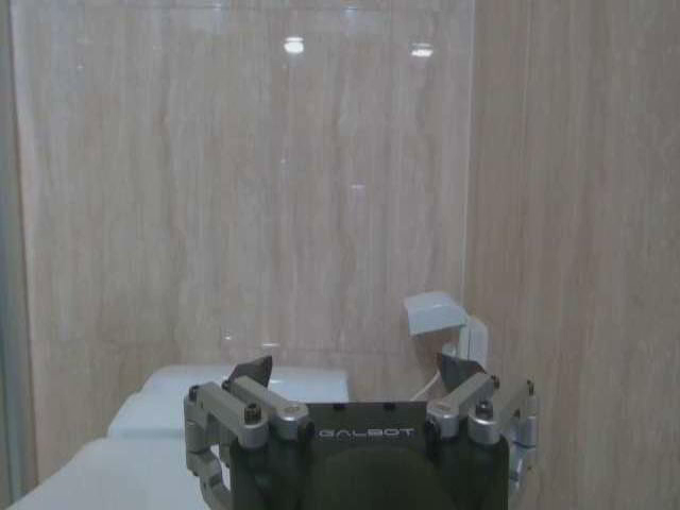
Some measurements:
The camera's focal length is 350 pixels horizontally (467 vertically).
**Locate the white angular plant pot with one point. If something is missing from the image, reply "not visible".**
not visible

**nearer the camera? the spot at pixel 167,476 or the small white wall box
Use a full sentence. If something is missing from the image, reply "not visible".**
In the depth comparison of the spot at pixel 167,476 and the small white wall box, the closer one is the spot at pixel 167,476.

